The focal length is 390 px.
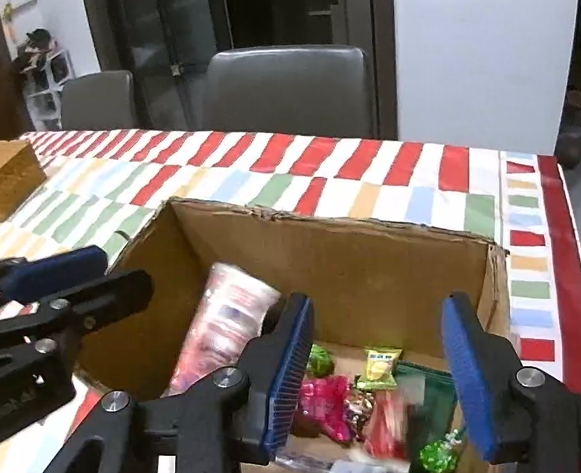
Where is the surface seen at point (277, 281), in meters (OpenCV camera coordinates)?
(-0.010, 0.034, 0.295)

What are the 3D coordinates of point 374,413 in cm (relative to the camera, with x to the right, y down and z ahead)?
(5.7, 13.5, 27.0)

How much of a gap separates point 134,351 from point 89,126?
2.818 feet

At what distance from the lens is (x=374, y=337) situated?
302mm

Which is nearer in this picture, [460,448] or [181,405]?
[181,405]

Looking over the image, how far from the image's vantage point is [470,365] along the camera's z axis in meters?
0.086

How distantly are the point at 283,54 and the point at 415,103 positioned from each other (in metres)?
0.735

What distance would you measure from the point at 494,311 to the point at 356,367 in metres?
0.152

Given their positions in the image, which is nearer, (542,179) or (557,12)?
(542,179)

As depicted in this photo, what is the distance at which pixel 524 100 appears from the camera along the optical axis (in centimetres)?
107.6

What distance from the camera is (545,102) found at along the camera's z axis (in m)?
1.046

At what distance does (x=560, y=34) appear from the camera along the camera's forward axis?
34.25 inches

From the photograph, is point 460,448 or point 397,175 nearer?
point 460,448

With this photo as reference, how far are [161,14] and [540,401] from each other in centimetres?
196.3

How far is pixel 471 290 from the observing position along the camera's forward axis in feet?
0.740

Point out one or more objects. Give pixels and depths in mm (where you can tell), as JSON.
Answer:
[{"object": "open cardboard box", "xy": [333, 250], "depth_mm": 247}, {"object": "brown woven box", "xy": [0, 177]}, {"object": "small red packet", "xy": [385, 421], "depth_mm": 256}]

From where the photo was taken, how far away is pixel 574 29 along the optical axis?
834 mm

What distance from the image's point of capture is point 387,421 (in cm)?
25.6
